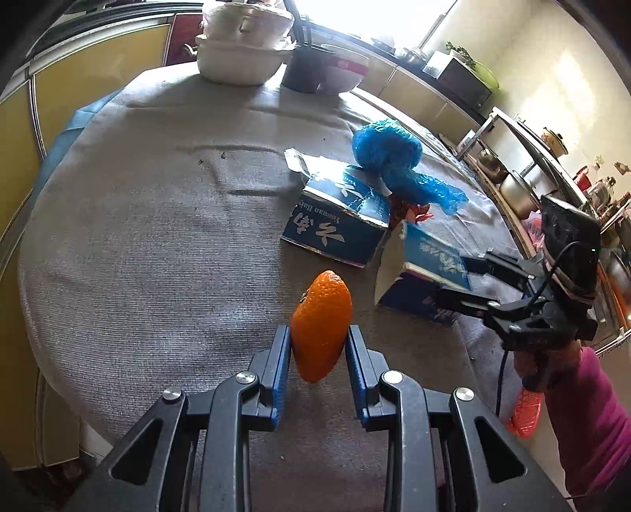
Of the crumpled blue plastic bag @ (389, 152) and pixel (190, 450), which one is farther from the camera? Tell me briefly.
The crumpled blue plastic bag @ (389, 152) lies farther out.

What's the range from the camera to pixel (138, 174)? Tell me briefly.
Roughly 15.6 cm.

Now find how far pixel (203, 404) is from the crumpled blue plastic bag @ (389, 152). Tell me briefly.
roughly 23.6 cm

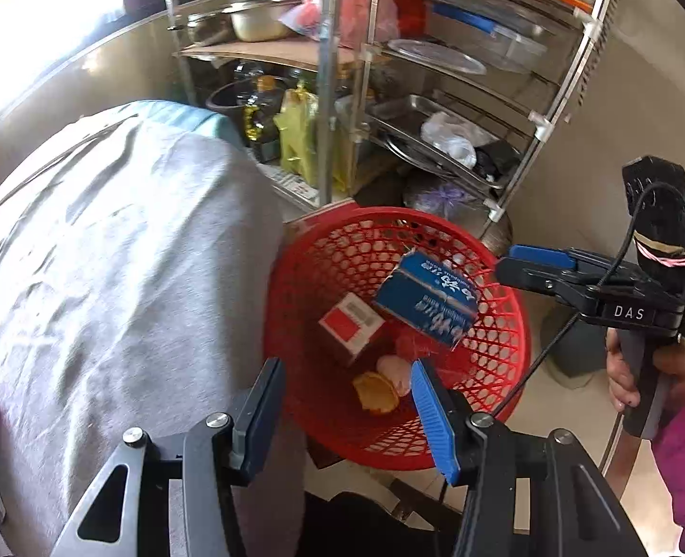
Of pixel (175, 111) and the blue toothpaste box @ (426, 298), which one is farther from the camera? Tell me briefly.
Pixel (175, 111) lies farther out.

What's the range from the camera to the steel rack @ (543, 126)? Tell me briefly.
Roughly 30.0 cm.

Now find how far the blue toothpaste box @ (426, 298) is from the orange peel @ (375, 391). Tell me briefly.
roughly 11.6 cm

